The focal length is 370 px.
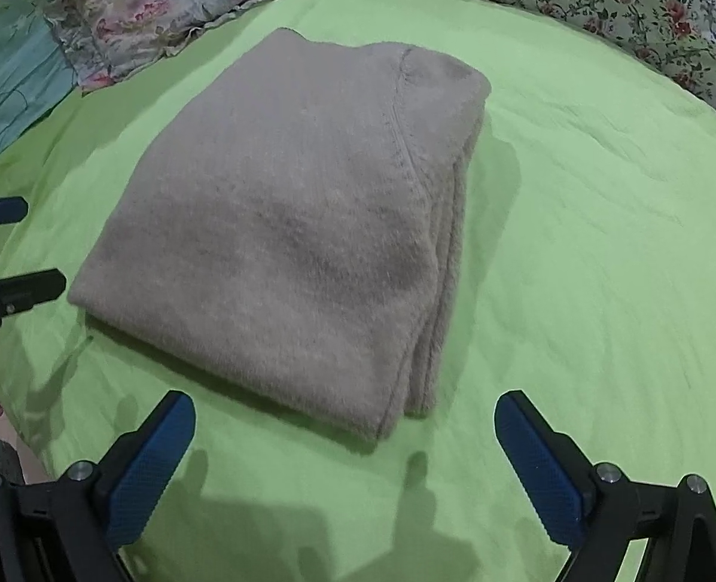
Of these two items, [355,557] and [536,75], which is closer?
[355,557]

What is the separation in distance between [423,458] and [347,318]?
0.084 m

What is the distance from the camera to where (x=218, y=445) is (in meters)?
0.186

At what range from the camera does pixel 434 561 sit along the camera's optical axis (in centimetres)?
15.2

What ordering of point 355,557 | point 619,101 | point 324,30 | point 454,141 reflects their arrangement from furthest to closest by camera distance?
point 324,30 > point 619,101 > point 454,141 > point 355,557

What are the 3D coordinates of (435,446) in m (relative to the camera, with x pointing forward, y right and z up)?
(0.180, 0.041, -0.082)

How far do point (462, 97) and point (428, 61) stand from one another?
0.056 m

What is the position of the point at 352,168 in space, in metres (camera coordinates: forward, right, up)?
(0.198, -0.003, 0.068)

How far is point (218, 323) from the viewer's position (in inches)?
7.01

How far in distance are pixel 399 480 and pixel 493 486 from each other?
2.00 inches

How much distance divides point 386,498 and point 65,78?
0.764 meters

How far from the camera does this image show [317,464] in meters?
0.179

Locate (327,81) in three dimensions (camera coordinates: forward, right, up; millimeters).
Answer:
(252, -23, 162)

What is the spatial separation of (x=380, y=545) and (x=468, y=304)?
0.473ft

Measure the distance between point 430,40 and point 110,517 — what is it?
45.5cm

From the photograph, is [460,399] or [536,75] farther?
[536,75]

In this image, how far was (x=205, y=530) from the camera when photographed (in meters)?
0.164

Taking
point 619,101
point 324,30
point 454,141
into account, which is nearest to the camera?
point 454,141

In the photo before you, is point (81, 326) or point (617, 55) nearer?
point (81, 326)

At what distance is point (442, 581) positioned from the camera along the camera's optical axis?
0.478 ft

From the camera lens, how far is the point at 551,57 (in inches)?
12.18

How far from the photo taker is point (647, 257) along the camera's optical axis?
21.3cm

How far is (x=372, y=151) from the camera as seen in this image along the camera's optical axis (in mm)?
200
